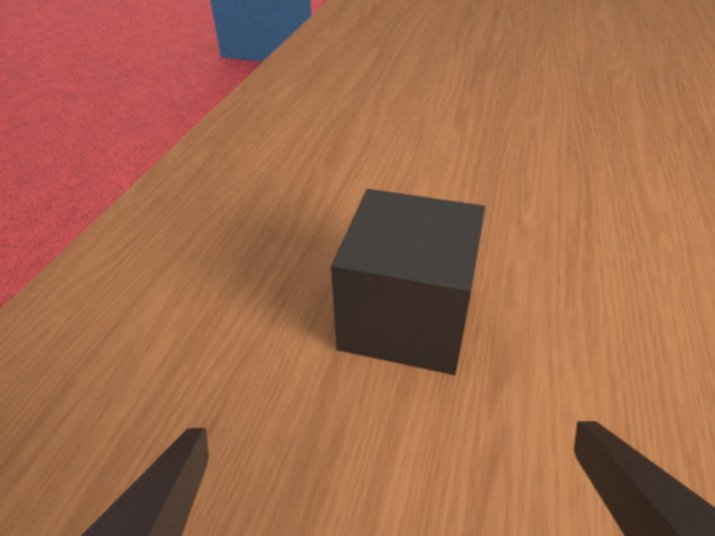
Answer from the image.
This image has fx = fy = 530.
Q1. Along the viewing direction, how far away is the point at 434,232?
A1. 7.3 in

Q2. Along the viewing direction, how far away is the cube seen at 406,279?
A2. 6.7 in

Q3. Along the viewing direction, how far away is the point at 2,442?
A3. 7.1 in

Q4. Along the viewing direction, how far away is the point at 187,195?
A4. 11.3 in

